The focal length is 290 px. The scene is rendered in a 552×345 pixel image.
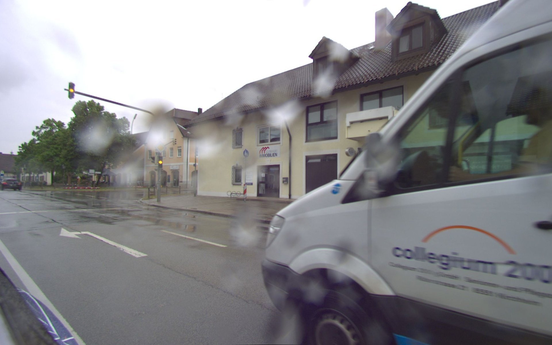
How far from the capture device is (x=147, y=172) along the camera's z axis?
171ft

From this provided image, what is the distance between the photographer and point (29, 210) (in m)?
13.0

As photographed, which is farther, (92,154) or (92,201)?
(92,154)

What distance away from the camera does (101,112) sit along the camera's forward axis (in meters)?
45.6

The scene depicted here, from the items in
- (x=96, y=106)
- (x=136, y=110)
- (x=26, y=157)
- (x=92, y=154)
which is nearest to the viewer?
(x=136, y=110)

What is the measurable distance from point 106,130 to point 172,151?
990 cm

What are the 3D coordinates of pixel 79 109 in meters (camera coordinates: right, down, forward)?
(-28.88, -9.09, 43.01)

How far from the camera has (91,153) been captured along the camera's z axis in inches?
1658

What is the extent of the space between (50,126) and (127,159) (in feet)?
101

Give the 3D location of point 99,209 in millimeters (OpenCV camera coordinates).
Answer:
(-8466, 1834, 14134)

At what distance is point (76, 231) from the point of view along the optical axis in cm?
787

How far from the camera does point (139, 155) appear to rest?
5741cm

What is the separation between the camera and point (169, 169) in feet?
157

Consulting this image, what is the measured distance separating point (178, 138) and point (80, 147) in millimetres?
13655

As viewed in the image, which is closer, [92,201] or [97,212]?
[97,212]

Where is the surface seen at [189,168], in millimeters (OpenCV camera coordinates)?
(-13041, -433, 45617)

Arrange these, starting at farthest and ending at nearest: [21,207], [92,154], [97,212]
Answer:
[92,154] → [21,207] → [97,212]

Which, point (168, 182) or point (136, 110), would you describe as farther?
point (168, 182)

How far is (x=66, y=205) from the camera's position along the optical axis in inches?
627

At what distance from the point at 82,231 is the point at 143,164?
52116 millimetres

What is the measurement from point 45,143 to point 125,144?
2140 centimetres

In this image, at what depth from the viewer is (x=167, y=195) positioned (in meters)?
26.5

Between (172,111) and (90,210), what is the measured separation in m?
39.5
